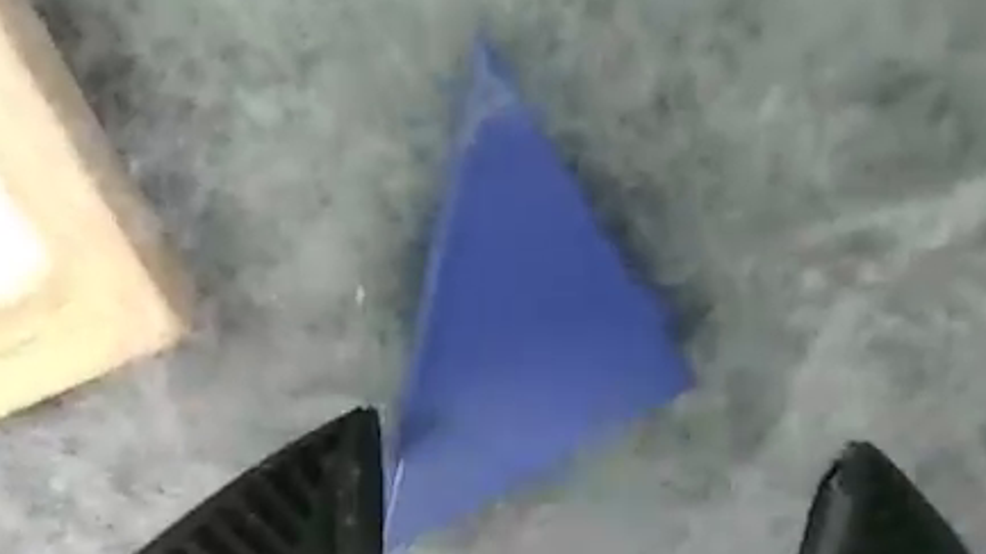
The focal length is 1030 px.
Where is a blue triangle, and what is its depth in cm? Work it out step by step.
Position in the image: (522, 311)
Opposite edges: (422, 296), (680, 350)
Span in the image = sqrt((680 - 422)^2 + (350 - 296)^2) = 264 px
True span ≈ 3.2 cm
Depth = focal length * true span / span in the image = 1030 * 3.2 / 264 = 12.5 cm
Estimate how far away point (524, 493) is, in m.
0.138
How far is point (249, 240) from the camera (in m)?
0.127
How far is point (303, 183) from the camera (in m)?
0.124
